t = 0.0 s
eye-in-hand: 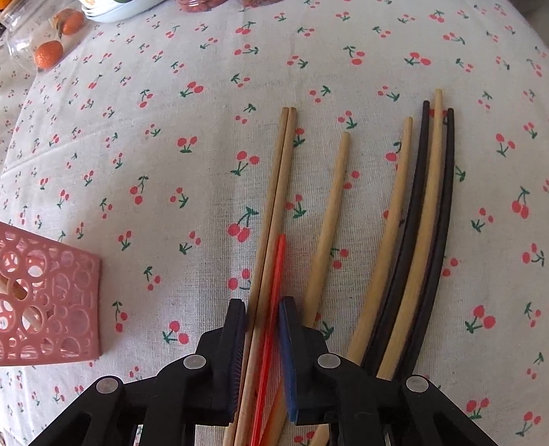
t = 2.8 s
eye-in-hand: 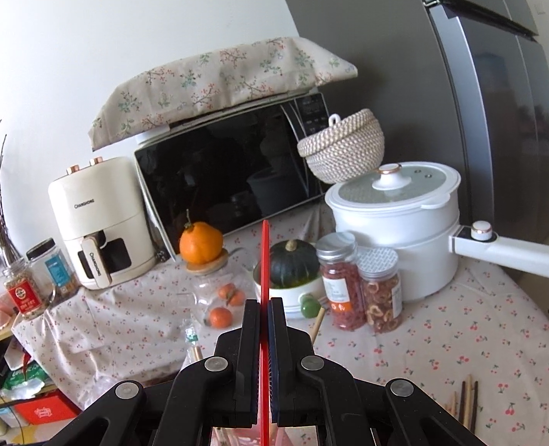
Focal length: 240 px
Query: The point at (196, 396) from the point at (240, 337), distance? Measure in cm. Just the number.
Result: 3.1
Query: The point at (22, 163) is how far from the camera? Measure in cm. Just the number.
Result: 63.0
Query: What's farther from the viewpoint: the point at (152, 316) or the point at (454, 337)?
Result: point at (152, 316)
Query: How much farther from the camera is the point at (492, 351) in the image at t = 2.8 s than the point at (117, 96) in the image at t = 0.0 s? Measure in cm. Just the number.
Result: 7.7
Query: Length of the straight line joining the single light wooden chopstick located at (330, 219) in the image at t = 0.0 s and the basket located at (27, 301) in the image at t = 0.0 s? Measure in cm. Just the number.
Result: 15.1
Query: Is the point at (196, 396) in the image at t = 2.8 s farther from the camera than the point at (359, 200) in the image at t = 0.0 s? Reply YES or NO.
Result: NO
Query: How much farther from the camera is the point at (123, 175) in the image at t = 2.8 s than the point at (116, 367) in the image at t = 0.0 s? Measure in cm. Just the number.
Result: 46.7
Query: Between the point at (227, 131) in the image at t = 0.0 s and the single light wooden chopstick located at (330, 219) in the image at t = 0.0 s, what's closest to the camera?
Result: single light wooden chopstick located at (330, 219) in the image at t = 0.0 s
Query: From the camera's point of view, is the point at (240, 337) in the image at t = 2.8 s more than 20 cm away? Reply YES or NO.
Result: NO
